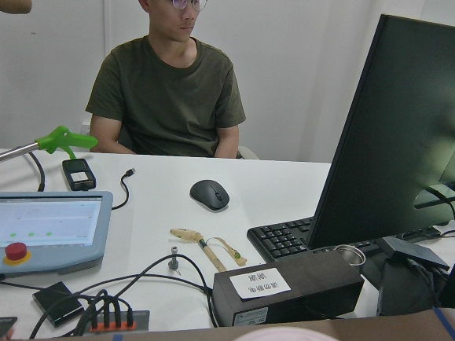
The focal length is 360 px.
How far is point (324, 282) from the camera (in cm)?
56.1
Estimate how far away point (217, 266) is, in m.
0.66
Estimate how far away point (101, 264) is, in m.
0.62
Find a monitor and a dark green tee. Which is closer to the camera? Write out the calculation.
Monitor: pixel (428, 99), depth ≈ 45.8 cm
Dark green tee: pixel (171, 108), depth ≈ 120.3 cm
Compare the depths: 45.8 < 120.3
Closer to the camera: monitor
